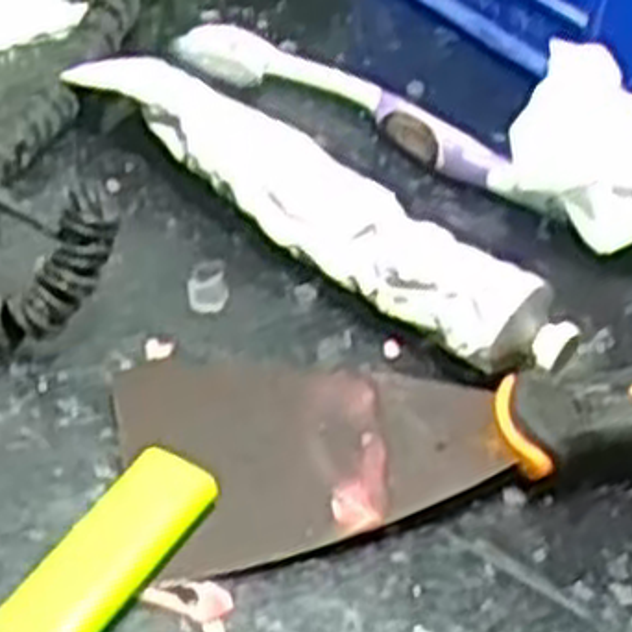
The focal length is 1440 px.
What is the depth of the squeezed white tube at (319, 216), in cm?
43.6
